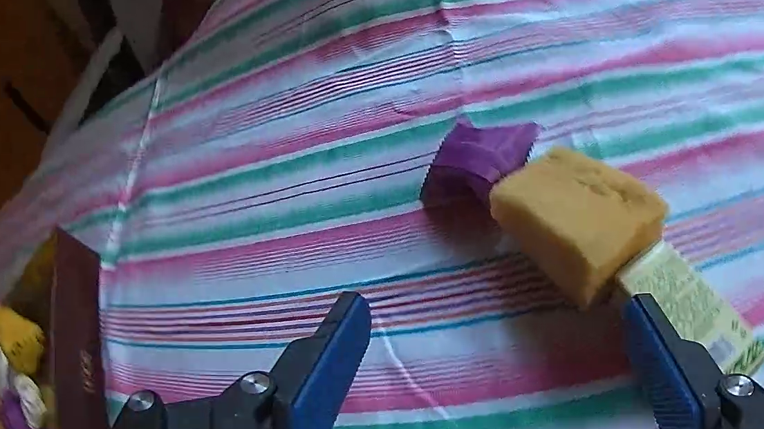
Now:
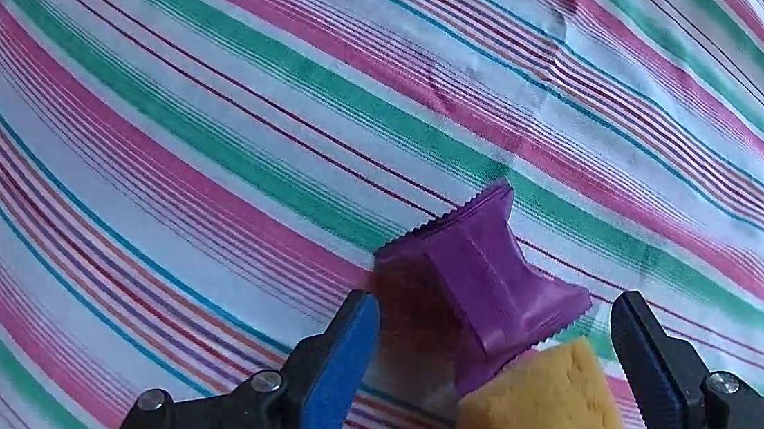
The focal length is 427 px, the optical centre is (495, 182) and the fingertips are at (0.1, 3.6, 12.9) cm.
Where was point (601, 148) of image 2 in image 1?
[514, 67]
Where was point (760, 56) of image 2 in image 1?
out of view
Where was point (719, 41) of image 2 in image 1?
out of view
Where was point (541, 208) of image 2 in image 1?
[495, 116]
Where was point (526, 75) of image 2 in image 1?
[444, 70]
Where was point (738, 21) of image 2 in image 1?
out of view
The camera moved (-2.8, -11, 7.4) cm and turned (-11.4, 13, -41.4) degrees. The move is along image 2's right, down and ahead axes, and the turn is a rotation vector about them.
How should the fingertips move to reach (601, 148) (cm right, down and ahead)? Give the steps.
In image 1: (514, 67)
Lens distortion: small
Without the rotation = (514, 67) rotated by (11.4, -13, 41.4) degrees = (530, -11)
Parallax in y = -11 - 148 = -159 px
Pixels from centre = -11 - 182 = -193 px
Depth = (focal length · move down - pixels from centre · move ahead) / parallax = (427 · (-11) - (-193) · 7.4) / (-159) = (-4697 - (-1428.2)) / (-159) = -3268.8 / (-159) = 20.6 cm
Right of the camera ≈ 5.3 cm
Down from the camera ≈ -1.7 cm
Offset = (right, down, depth) - fingertips = (5.3, -1.7, 20.6) - (0.1, 3.6, 12.9) = (5.2, -5.3, 7.7) cm
Between the fingers? no
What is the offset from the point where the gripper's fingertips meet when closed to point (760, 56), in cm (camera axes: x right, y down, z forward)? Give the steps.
In image 1: out of view, so can't triangulate
Depth by eye ≈ 26.0 cm
Right of the camera ≈ 19.6 cm
Down from the camera ≈ -9.3 cm
Offset = (right, down, depth) - fingertips = (19.6, -9.3, 26.0) - (0.1, 3.6, 12.9) = (19.5, -12.9, 13.1) cm
Between the fingers? no
